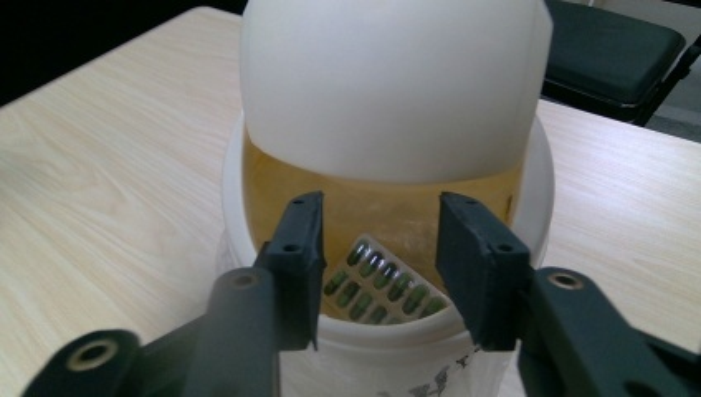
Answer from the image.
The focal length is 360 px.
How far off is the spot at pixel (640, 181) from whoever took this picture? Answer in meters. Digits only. 0.320
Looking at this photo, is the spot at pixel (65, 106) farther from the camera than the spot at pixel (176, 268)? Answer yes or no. Yes
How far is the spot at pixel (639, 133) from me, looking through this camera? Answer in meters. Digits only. 0.357
